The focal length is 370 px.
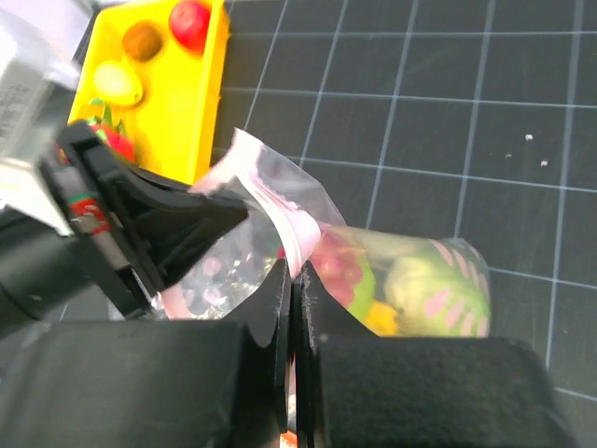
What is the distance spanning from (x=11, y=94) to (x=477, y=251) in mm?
429

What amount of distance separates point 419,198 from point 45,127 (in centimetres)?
40.6

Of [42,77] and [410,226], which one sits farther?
[410,226]

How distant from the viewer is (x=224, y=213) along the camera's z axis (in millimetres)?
236

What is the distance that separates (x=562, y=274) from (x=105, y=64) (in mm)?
708

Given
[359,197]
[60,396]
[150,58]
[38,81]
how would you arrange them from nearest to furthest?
1. [60,396]
2. [38,81]
3. [359,197]
4. [150,58]

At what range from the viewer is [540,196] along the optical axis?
0.42m

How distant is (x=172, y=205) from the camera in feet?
0.63

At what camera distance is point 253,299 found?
98mm

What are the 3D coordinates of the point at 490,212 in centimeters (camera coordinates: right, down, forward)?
(22.3, -1.3, 42.6)

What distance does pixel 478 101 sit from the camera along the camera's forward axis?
47.0 cm

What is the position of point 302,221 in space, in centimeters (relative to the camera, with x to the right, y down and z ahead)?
(0.1, -0.1, 14.8)

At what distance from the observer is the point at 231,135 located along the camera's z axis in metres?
0.56

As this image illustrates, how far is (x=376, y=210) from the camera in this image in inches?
18.25

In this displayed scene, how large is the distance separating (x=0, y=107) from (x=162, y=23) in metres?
0.64

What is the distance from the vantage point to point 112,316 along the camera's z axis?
0.52 m

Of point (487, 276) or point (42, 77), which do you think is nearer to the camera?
point (42, 77)

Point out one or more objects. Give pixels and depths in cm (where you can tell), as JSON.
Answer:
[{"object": "grapes", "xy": [334, 261]}, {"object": "zipper strip", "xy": [300, 229], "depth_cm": 14.3}, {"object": "green fruit", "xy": [418, 285]}]
